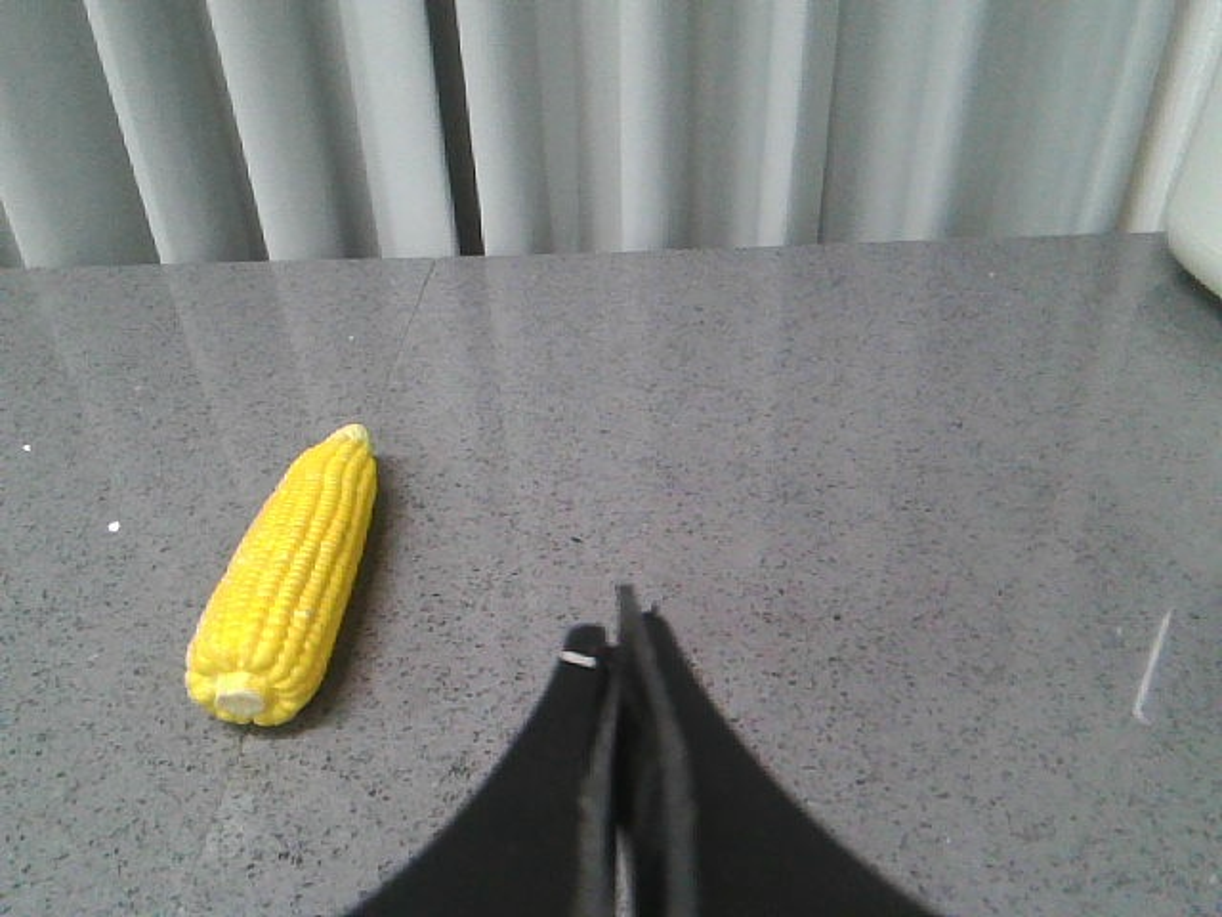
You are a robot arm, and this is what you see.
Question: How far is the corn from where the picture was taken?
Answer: 34.7 centimetres or so.

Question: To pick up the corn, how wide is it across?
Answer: 4.6 centimetres, roughly.

